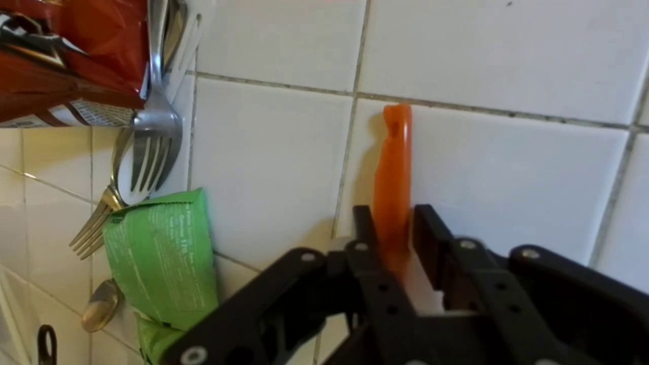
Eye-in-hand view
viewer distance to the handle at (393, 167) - 16.7 cm
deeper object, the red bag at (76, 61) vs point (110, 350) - Point (110, 350)
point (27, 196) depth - 37.7 cm
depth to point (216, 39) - 23.0 cm
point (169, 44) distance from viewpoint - 24.4 cm
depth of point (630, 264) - 14.0 cm
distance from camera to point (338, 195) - 20.0 cm
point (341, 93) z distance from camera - 19.2 cm
